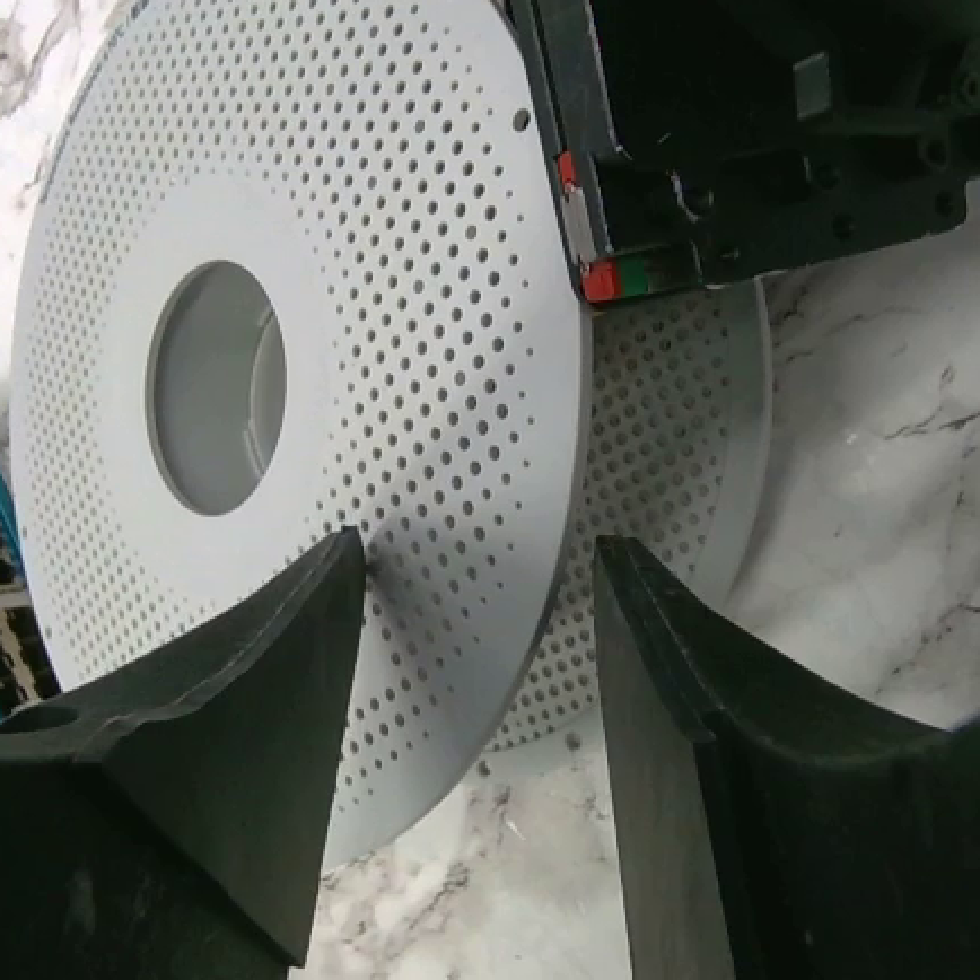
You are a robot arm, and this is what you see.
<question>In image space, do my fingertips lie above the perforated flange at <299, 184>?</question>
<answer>No.</answer>
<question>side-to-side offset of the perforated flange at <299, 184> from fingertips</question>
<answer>I'd say 39 mm to the left.</answer>
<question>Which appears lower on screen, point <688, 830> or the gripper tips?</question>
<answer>Point <688, 830> is lower in the photo.</answer>
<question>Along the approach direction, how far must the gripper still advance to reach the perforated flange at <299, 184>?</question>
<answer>Still 75 mm.</answer>
